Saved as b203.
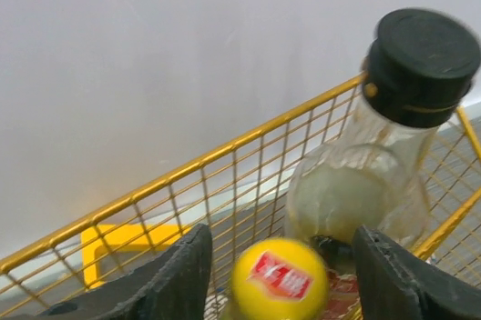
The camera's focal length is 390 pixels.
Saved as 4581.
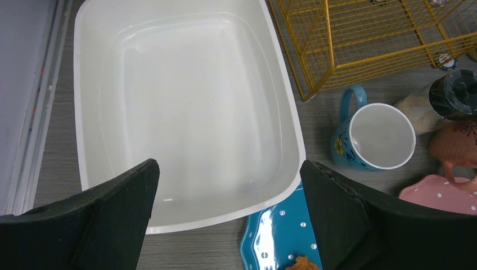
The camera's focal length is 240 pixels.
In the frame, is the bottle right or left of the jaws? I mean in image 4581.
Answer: right
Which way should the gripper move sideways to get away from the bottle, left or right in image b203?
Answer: left
